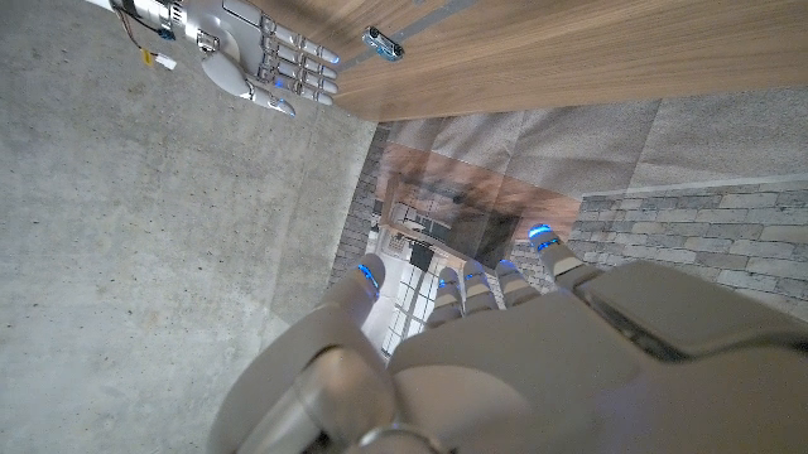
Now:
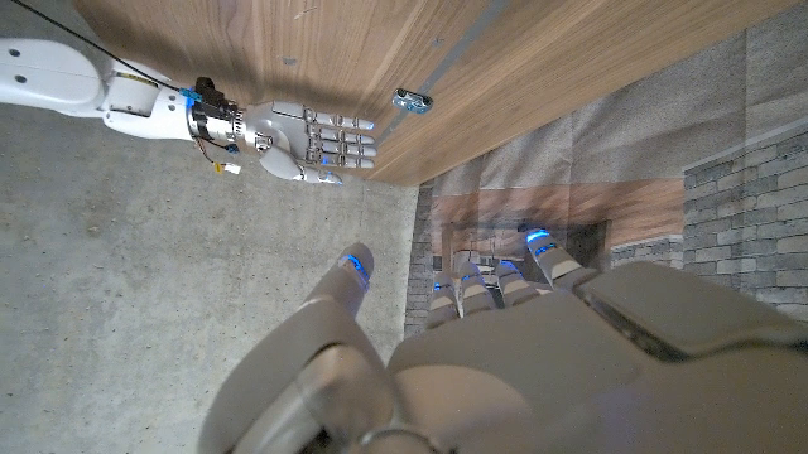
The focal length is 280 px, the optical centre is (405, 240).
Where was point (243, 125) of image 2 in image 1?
[183, 13]
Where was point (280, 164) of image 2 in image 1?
[226, 75]
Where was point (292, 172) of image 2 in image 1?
[239, 88]
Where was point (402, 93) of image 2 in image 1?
[373, 34]
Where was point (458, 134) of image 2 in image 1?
[424, 91]
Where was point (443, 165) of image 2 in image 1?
[404, 113]
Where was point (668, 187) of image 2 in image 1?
[569, 205]
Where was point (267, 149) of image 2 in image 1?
[211, 52]
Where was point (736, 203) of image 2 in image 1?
[604, 234]
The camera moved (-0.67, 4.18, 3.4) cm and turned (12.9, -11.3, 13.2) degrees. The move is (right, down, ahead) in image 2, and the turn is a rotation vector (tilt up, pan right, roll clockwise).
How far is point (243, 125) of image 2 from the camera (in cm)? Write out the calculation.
Match in image 1: (183, 13)
Lens distortion: small, but non-square pixels can throw off triangulation
Depth ~ 40.1 cm
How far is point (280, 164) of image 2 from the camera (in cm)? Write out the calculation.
Match in image 1: (226, 75)
Lens distortion: small, but non-square pixels can throw off triangulation
Depth ~ 42.3 cm
